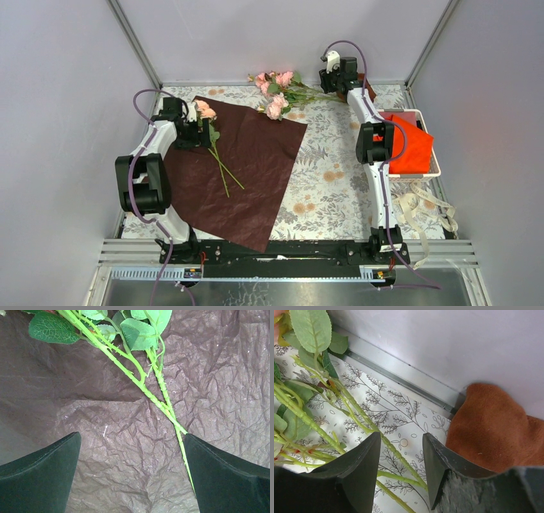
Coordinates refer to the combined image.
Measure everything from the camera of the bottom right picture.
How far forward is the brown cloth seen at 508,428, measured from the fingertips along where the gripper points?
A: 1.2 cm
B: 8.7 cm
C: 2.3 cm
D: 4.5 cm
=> C
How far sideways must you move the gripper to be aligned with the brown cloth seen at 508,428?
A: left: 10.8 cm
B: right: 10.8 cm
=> B
